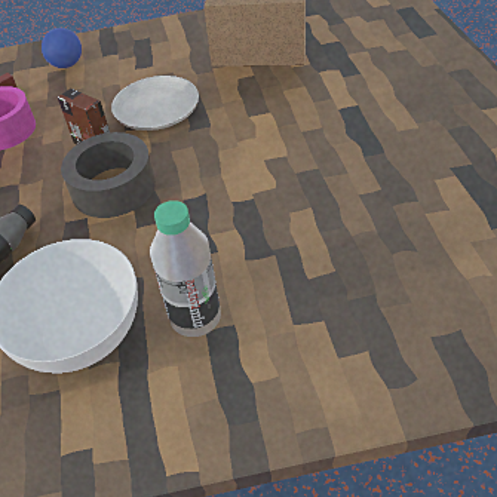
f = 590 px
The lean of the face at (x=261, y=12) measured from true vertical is 0°.
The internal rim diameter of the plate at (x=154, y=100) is 12.9cm.
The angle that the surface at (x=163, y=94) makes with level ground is 1°.
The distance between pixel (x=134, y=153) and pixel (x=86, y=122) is 9.3cm.
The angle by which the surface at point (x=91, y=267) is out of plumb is 31°.
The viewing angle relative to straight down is 41°.
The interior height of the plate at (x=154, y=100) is 1.2cm.
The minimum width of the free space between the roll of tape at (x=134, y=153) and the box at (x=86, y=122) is 1.2cm.
